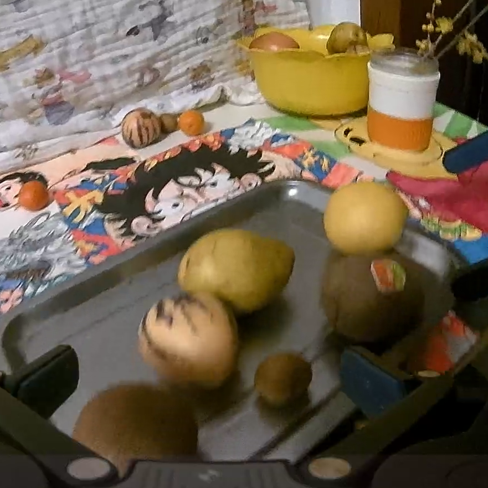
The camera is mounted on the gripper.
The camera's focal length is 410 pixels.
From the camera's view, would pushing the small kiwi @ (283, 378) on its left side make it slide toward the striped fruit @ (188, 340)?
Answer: No
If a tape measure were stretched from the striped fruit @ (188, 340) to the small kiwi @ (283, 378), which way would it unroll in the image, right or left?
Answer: Right
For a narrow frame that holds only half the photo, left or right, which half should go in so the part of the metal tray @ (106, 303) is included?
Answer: Left
